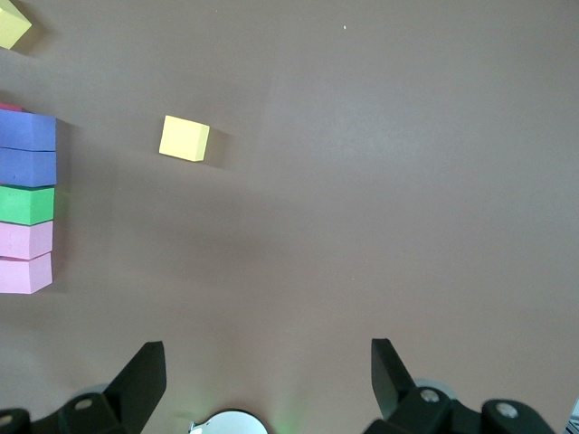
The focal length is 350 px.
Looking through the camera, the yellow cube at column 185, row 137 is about 57.0 centimeters away.
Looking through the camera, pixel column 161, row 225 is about 65.8 centimeters away.
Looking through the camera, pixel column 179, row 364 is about 71.2 centimeters away.
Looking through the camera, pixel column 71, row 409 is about 10.1 centimeters away.
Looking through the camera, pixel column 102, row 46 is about 60.0 centimeters away.
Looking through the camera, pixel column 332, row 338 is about 70.1 centimeters away.
